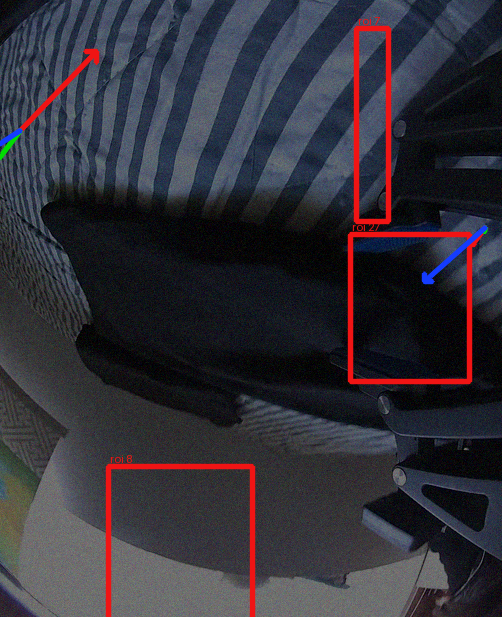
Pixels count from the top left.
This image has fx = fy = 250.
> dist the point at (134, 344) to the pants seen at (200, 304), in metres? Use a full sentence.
distance from the point at (134, 344) to the pants seen at (200, 304) is roughly 0.15 m
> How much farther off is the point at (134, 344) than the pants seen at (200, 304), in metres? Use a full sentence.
Behind the pants seen at (200, 304), at a greater camera distance, sits the point at (134, 344), by 0.10 m.
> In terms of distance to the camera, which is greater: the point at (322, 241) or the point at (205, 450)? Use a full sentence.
Depth comparison of the point at (322, 241) and the point at (205, 450): the farther is the point at (205, 450).
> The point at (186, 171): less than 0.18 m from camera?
yes
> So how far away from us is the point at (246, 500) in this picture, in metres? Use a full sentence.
The camera is separated from the point at (246, 500) by 0.52 m.
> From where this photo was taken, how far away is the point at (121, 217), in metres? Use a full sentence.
The camera is separated from the point at (121, 217) by 0.14 m.
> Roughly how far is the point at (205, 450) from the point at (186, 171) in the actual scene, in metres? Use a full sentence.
A straight line from the point at (205, 450) to the point at (186, 171) would be 0.63 m long.
